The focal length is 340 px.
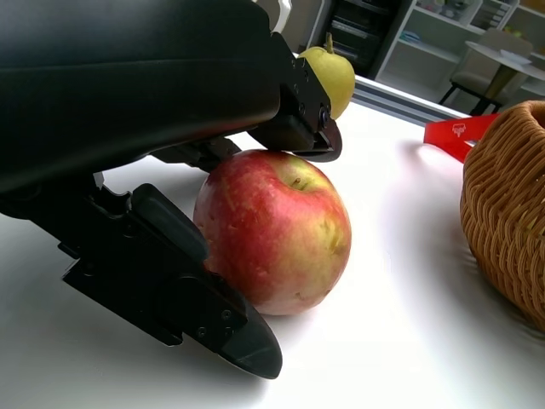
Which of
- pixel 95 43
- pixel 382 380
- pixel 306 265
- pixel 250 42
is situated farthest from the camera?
pixel 382 380

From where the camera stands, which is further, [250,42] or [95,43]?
[250,42]

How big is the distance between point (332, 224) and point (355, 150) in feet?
0.70

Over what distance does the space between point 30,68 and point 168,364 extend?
0.372 feet

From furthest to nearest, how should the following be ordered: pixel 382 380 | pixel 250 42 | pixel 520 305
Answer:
pixel 520 305, pixel 382 380, pixel 250 42

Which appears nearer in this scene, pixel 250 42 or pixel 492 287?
pixel 250 42

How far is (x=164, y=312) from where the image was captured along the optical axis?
9.0 cm

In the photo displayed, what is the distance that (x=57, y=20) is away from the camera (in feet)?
0.17

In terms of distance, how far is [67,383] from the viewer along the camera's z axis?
0.12m

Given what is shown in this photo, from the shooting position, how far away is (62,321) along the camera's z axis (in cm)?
13.1

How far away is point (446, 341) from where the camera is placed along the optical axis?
0.17 meters

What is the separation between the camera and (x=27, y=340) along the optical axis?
12.3cm

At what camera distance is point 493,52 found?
261.4cm

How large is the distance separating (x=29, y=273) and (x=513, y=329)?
24.7cm

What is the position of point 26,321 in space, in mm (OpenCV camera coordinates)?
(-96, 45, 128)

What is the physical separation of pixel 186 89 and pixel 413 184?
0.27m

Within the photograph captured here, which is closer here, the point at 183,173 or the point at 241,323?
the point at 241,323

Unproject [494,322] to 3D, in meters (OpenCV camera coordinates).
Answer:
(0.123, 0.067, 0.189)

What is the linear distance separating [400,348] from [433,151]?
10.71 inches

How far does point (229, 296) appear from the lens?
10.0 cm

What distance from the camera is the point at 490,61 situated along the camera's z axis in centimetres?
257.5

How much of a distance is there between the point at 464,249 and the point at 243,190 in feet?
0.62

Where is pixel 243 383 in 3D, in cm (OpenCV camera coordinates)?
(-1.3, 6.9, 13.0)
